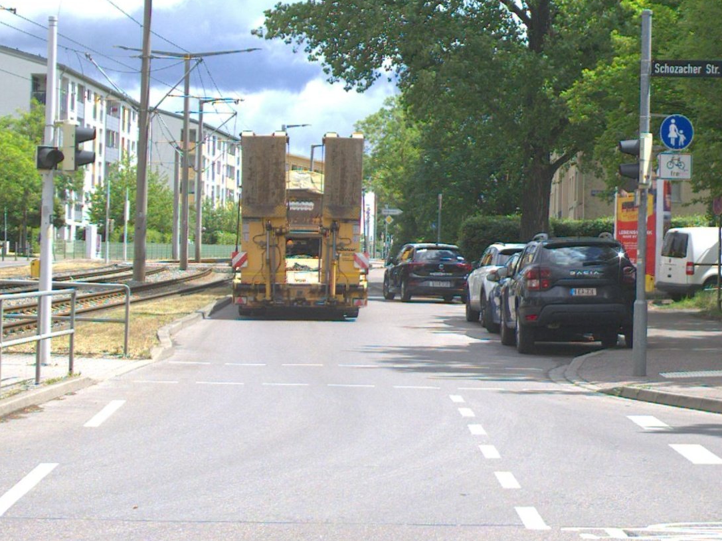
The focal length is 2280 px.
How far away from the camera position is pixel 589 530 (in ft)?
40.5

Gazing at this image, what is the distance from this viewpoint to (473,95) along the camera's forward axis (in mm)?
67998

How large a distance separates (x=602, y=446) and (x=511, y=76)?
46.5m

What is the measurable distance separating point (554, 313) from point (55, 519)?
787 inches

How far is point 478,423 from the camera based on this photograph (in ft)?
63.6

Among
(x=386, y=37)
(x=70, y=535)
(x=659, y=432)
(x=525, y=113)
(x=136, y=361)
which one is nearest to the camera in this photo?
(x=70, y=535)

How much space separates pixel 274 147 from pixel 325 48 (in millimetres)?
24425

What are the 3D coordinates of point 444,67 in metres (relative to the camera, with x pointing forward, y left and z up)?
(65.41, -2.39, 5.82)

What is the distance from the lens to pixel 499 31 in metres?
63.3

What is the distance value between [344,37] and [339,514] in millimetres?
52037

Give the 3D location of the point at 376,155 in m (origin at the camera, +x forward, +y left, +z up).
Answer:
(42.33, -0.30, 2.12)

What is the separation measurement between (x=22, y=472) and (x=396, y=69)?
51661mm

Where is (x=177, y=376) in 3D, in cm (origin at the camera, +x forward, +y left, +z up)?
(2587, 208, -119)

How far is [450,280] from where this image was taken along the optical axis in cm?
5458

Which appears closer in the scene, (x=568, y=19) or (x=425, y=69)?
(x=425, y=69)

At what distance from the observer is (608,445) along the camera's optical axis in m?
17.8

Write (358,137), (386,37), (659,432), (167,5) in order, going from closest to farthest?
(659,432) < (358,137) < (386,37) < (167,5)

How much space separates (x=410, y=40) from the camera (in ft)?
208

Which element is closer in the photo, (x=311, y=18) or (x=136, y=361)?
(x=136, y=361)

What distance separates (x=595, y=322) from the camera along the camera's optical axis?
32337 mm

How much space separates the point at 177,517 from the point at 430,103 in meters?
52.4

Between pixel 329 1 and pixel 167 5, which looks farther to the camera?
pixel 167 5

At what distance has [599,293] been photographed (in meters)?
31.9
